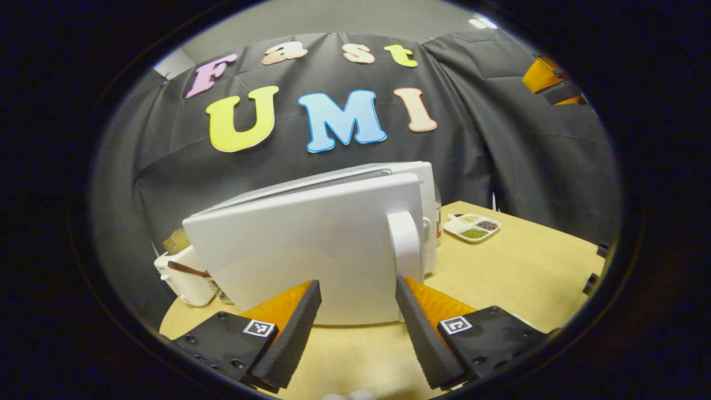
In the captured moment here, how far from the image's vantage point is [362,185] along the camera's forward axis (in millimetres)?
158

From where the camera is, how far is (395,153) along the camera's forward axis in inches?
30.43

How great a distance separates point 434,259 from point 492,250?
202 mm

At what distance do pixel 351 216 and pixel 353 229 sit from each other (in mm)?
15

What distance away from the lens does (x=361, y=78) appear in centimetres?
70.6

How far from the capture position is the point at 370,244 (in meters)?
0.17

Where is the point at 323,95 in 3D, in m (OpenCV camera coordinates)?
(-0.148, -0.555, 0.663)

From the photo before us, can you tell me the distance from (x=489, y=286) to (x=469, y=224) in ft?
0.95

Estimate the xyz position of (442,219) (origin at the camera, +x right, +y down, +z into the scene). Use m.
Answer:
(0.322, 0.067, 0.596)

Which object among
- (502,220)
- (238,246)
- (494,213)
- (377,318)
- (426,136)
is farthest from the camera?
(426,136)

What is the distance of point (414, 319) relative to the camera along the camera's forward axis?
0.271ft

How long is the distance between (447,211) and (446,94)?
0.84 meters

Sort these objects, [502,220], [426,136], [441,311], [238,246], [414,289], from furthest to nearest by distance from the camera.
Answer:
[426,136], [502,220], [238,246], [414,289], [441,311]

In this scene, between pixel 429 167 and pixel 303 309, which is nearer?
pixel 303 309

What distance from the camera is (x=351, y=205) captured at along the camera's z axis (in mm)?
162

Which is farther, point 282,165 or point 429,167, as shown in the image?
point 282,165

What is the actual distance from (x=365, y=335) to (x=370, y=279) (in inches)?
6.26

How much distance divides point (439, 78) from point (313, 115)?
907mm

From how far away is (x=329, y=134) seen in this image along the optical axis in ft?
2.28

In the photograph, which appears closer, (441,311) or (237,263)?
(441,311)

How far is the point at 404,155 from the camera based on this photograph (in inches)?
30.71

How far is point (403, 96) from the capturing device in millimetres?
765

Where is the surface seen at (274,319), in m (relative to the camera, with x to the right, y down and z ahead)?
(-0.050, 0.081, 0.079)
